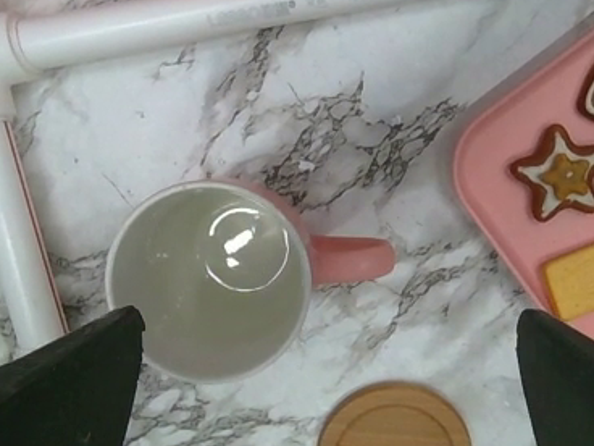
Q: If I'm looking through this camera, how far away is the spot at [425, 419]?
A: 35 cm
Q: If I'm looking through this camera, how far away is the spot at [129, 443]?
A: 38 cm
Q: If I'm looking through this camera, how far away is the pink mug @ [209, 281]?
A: 34 cm
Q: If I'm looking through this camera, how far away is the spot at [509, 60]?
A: 33 cm
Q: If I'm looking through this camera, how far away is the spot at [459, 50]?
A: 34 cm
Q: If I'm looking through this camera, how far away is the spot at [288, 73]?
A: 34 cm
